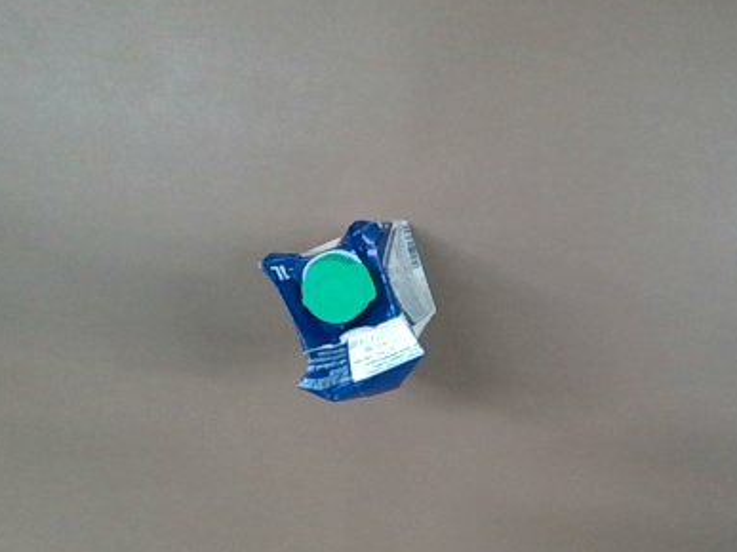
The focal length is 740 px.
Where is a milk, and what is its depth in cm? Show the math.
Position in the image: (347, 309)
Edge pixels: (334, 241), (384, 391)
Size in pixels = √((384 - 334)² + (391 - 241)²) = 158 px
Real size ≈ 7.3 cm
Distance = focal length · real size / size in pixels = 740 · 7.3 / 158 = 34.2 cm
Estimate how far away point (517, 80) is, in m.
0.516
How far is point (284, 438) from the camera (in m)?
0.553
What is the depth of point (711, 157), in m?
0.524
